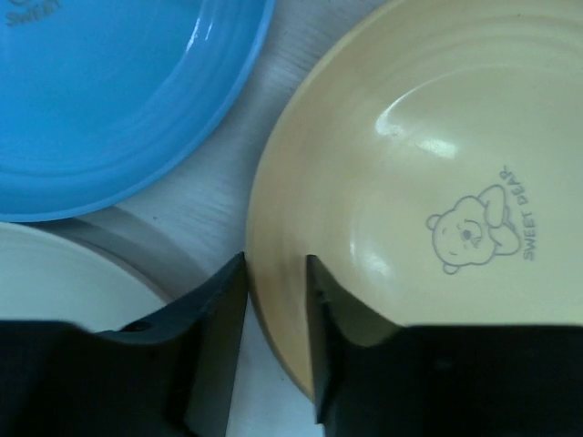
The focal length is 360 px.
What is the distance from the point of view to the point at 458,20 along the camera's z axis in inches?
4.89

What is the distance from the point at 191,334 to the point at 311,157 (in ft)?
0.286

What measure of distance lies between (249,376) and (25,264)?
0.373 feet

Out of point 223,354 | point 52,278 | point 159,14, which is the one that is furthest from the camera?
point 52,278

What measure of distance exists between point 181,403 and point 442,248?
0.426 ft

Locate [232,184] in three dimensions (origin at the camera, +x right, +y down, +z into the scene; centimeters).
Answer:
(-2.5, -1.7, 15.2)

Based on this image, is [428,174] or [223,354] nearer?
[223,354]

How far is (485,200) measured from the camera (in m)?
0.152

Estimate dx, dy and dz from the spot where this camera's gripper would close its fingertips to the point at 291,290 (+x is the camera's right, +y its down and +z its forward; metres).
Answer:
(0.006, 0.012, 0.001)

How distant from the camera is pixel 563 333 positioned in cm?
3.5

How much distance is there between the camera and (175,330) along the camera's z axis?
7.2 centimetres

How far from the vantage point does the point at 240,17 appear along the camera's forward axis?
0.407 feet

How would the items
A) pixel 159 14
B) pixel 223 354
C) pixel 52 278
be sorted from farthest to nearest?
pixel 52 278 > pixel 159 14 > pixel 223 354

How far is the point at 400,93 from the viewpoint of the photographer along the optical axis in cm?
13.9

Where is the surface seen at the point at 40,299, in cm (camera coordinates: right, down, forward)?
(-11.6, 3.5, 16.3)

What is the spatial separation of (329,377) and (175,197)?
0.111m

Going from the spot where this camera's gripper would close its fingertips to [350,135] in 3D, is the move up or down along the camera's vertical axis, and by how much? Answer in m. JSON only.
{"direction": "up", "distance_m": 0.052}

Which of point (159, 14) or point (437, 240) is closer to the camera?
point (159, 14)

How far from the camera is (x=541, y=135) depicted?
0.144 meters

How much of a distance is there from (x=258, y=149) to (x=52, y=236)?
8.6cm

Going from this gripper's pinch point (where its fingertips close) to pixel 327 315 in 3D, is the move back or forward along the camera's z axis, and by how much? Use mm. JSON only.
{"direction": "back", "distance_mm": 63}

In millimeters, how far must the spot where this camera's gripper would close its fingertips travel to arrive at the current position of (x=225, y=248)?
26

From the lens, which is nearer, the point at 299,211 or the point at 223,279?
the point at 223,279

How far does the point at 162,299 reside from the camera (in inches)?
5.61

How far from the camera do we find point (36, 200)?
0.137 meters

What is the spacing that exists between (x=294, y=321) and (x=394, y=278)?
0.163 ft

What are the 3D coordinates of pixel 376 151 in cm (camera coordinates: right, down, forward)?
(3.5, -3.0, 14.6)
